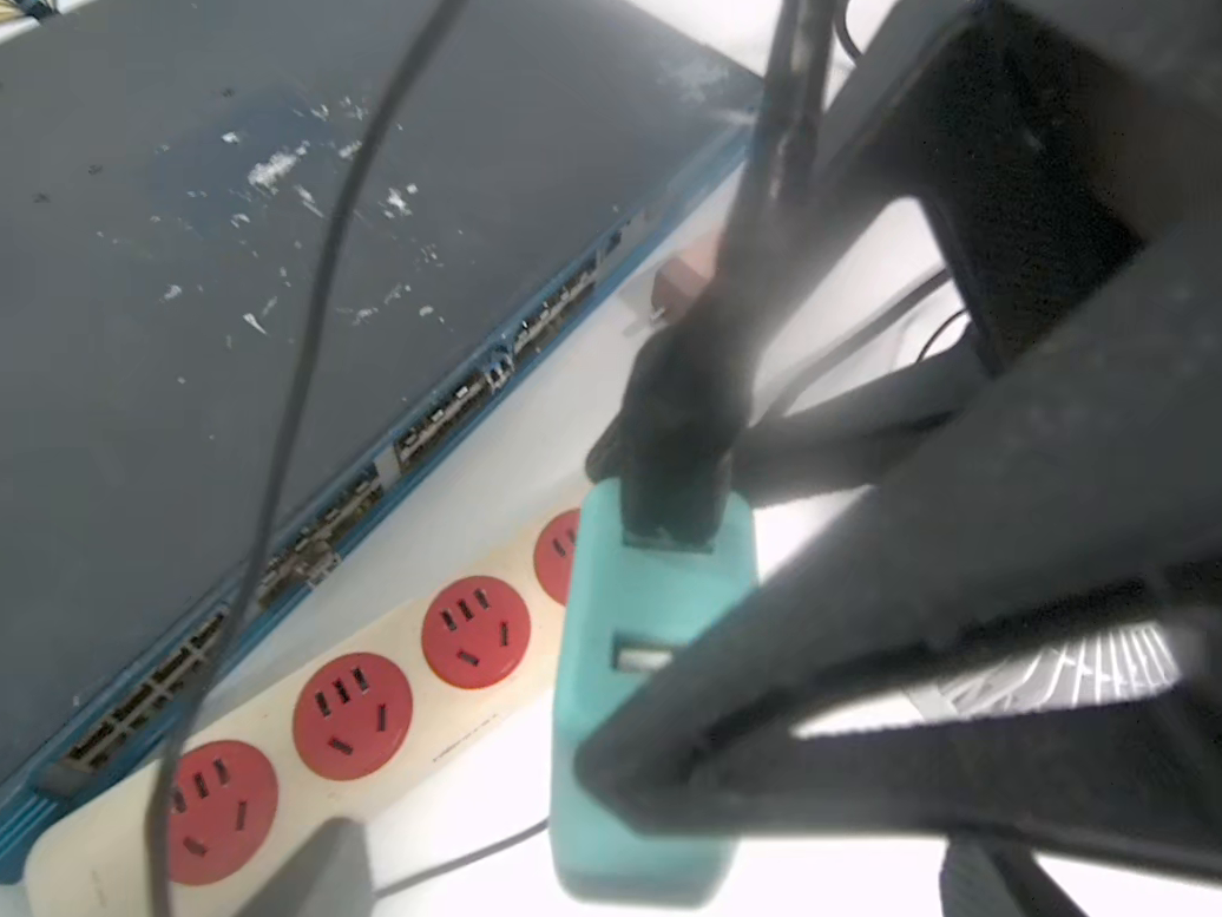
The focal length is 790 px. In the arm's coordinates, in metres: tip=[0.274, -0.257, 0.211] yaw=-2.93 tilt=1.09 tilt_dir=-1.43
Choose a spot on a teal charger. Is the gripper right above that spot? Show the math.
Teal charger: pixel (650, 598)
Where the gripper would land: (653, 845)
Error right in the image ≈ -0.001 m
Error up in the image ≈ 0.025 m
Image right, in the arm's axes = (cos(yaw), sin(yaw)) = (cos(-2.93), sin(-2.93)) = (-0.978, -0.210)
Image up, in the arm's axes = (-sin(yaw), cos(yaw)) = (0.210, -0.978)
Move = error right × image right + error up × image up = -0.001 × (-0.978, -0.210) + 0.025 × (0.210, -0.978) = (0.006, -0.024) m
Target = tip + move = (0.274, -0.257) + (0.006, -0.024) = (0.280, -0.281) m
Length of the move = √(0.006² + (-0.024)²) = 0.025 m
Lined up (within 0.02 m)? 0.025 ≥ 0.02, so no
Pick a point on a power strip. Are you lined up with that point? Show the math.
Power strip: pixel (328, 746)
Where the gripper would land: (653, 845)
Error right in the image ≈ -0.082 m
Error up in the image ≈ 0.047 m
Image right, in the arm's axes = (cos(yaw), sin(yaw)) = (cos(-2.93), sin(-2.93)) = (-0.978, -0.210)
Image up, in the arm's axes = (-sin(yaw), cos(yaw)) = (0.210, -0.978)
Move = error right × image right + error up × image up = -0.082 × (-0.978, -0.210) + 0.047 × (0.210, -0.978) = (0.090, -0.029) m
Target = tip + move = (0.274, -0.257) + (0.090, -0.029) = (0.364, -0.286) m
Length of the move = √(0.090² + (-0.029)²) = 0.095 m
Lined up (within 0.02 m)? 0.095 ≥ 0.02, so no
